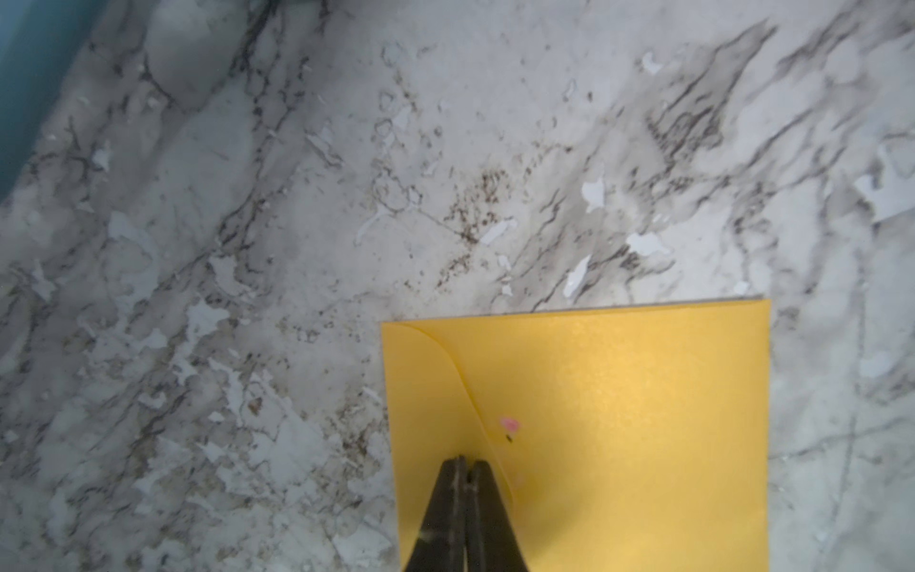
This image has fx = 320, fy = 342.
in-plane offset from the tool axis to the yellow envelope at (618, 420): 43 millimetres right and 19 millimetres up.
